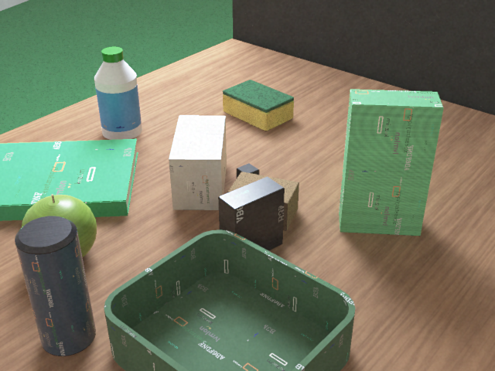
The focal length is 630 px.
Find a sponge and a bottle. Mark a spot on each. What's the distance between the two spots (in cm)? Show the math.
Sponge: pixel (258, 104), depth ~ 98.2 cm
Bottle: pixel (117, 97), depth ~ 92.7 cm
Gap in the image plane ~ 20.8 cm
Depth gap = 98.2 - 92.7 = 5.5 cm
Straight-line distance = sqrt(gap in the image plane**2 + depth gap**2) = sqrt(20.8**2 + 5.5**2) = 21.5 cm
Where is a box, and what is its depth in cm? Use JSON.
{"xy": [254, 212], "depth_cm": 69.5}
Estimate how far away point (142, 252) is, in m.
0.740
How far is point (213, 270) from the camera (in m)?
0.703
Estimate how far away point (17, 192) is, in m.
0.805
